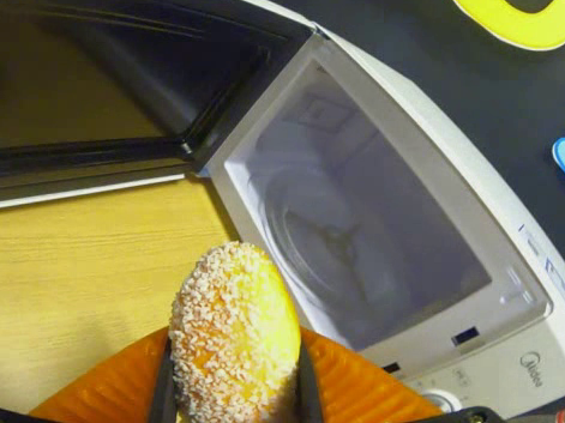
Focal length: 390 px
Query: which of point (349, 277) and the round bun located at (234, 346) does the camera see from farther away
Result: Point (349, 277) is the more distant one.
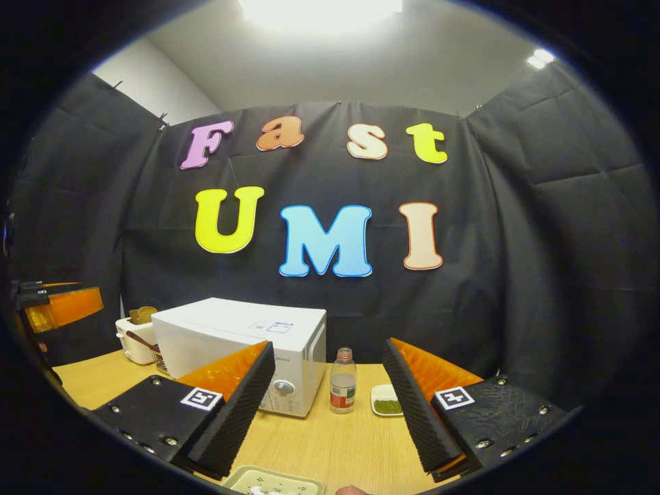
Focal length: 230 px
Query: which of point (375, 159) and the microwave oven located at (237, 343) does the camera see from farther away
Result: Point (375, 159) is the more distant one.
